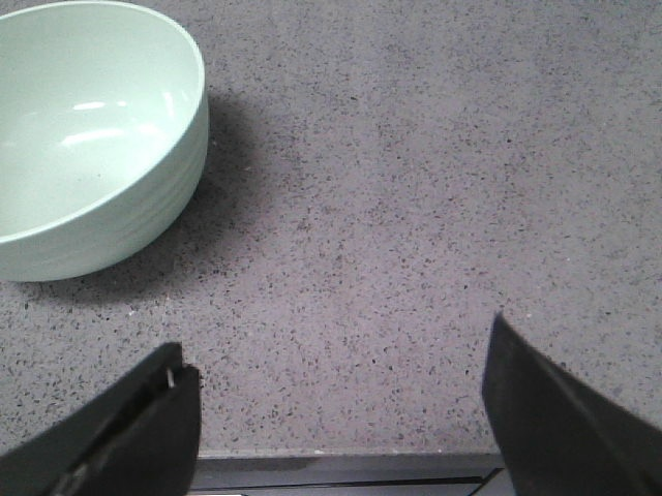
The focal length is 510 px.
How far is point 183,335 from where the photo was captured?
0.304 metres

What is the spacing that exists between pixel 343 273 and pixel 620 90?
271 millimetres

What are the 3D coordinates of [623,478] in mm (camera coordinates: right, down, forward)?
(37, 30, 64)

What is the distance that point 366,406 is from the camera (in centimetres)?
27.4

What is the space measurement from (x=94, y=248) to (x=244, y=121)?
18.1 centimetres

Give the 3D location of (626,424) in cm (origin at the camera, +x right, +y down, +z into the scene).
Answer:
(4.4, 2.8, 7.6)

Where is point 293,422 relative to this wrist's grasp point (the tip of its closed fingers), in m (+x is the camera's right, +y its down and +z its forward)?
(-0.021, 0.067, 0.155)

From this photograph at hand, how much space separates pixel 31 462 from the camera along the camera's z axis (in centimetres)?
7.0

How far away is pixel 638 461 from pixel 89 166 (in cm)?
38.7

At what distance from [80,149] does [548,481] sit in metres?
0.386

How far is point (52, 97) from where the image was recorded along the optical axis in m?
0.373

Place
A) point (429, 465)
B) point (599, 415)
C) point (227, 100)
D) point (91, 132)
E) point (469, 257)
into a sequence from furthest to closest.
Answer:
point (227, 100)
point (91, 132)
point (469, 257)
point (429, 465)
point (599, 415)

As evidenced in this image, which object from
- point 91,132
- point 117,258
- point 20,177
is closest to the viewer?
point 117,258

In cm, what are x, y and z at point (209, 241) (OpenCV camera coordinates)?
(-7.9, 0.4, 34.1)

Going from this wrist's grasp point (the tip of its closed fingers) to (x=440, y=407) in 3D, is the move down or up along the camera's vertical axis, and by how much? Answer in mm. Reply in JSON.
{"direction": "down", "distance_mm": 59}

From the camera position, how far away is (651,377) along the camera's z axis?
0.274 meters

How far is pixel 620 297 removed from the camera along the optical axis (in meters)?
0.301

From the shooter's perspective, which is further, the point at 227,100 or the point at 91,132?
the point at 227,100

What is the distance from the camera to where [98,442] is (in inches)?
2.96

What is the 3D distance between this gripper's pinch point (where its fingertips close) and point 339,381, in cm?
17.3

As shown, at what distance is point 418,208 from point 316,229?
0.072 m

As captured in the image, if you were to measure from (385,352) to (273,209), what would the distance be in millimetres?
128

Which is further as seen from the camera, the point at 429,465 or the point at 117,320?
the point at 117,320

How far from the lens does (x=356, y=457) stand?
263 mm

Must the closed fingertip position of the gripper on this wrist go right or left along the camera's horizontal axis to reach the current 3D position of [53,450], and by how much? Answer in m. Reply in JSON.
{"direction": "left", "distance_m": 0.042}

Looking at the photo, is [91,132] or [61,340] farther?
[91,132]

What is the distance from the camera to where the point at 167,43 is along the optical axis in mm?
333
